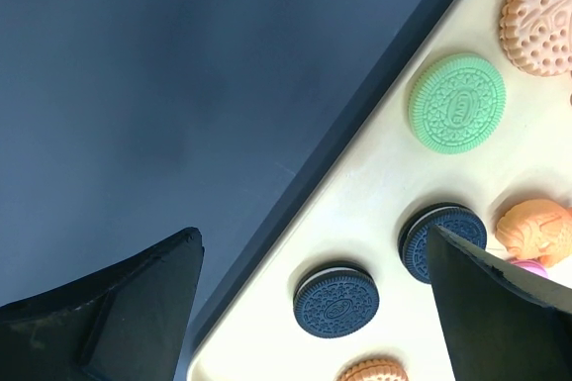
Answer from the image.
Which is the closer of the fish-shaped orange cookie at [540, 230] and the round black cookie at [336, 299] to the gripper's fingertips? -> The round black cookie.
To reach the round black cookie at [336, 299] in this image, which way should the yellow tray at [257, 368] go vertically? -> Up.
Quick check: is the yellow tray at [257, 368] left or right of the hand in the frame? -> Left.
